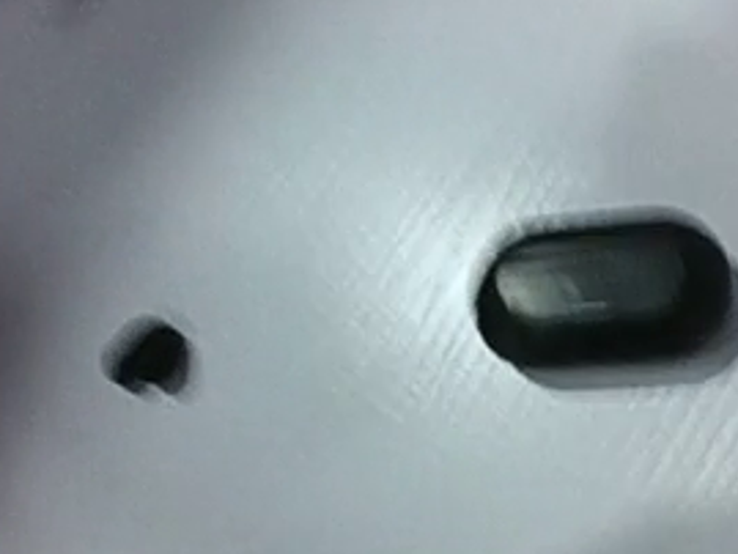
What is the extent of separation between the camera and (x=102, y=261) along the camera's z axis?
0.314 metres

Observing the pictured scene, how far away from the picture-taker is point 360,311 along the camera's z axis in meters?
0.267

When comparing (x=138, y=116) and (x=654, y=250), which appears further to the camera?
(x=138, y=116)

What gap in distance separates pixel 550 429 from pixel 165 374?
0.403ft

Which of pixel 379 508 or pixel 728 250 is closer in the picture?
pixel 728 250

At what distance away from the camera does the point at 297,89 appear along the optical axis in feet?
0.979

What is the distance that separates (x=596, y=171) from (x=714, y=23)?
0.056 m

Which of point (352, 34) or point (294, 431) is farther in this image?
point (352, 34)

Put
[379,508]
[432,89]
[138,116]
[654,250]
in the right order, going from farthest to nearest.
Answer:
[138,116]
[432,89]
[379,508]
[654,250]

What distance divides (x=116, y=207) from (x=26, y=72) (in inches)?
3.50

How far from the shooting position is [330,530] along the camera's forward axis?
0.833ft

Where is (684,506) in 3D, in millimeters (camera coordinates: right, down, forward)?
(77, 56, 217)

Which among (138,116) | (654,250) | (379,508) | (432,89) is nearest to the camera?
(654,250)

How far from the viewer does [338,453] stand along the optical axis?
0.259 metres

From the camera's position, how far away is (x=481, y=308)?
0.235 m

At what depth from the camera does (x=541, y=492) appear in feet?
0.763

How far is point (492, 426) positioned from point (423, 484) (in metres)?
0.024

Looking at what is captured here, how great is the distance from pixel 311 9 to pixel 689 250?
6.14 inches

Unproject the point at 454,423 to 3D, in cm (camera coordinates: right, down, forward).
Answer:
(2.2, 3.9, 24.7)

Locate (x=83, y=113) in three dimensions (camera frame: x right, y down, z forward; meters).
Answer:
(-0.107, -0.061, 0.338)

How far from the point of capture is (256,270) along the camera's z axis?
28.6cm

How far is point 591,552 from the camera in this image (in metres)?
0.223

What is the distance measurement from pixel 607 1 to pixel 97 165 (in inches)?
7.22
